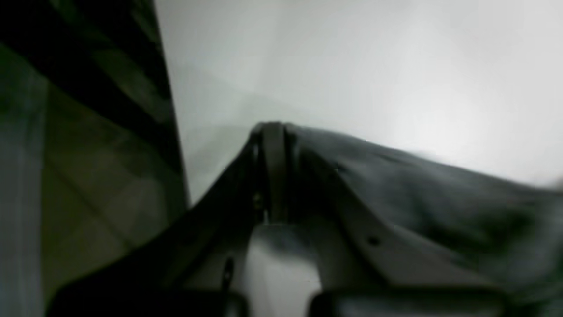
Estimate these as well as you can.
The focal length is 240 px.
From the viewpoint of this photo, the spot at (272,287) is 13.8 cm away.
From where the picture was taken, the spot at (435,134) is about 14.4 cm away.
The spot at (246,53) has a depth from the camera of 17.8 cm.
The spot at (186,89) has a depth from the camera of 17.8 cm.
